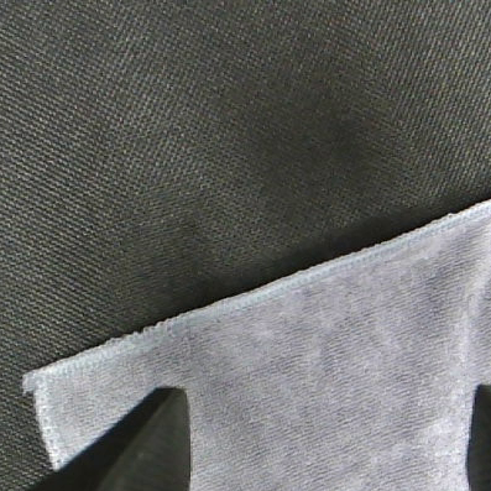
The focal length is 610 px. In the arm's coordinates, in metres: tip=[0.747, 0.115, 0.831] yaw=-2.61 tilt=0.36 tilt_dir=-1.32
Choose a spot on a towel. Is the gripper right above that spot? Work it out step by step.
Towel: at (431, 359)
Where the gripper would land: (293, 352)
Error right in the image ~ 0.051 m
Error up in the image ~ -0.002 m
Image right, in the arm's axes = (cos(yaw), sin(yaw)) = (cos(-2.61), sin(-2.61)) = (-0.862, -0.507)
Image up, in the arm's axes = (-sin(yaw), cos(yaw)) = (0.507, -0.862)
Move = error right * image right + error up * image up = 0.051 * (-0.862, -0.507) + (-0.002) * (0.507, -0.862) = (-0.045, -0.024) m
New position = tip + move = (0.747, 0.115) + (-0.045, -0.024) = (0.702, 0.091) m
Distance to move = sqrt((-0.045)**2 + (-0.024)**2) = 0.051 m
Lined up (within 0.02 m)? 0.051 >= 0.02, so no
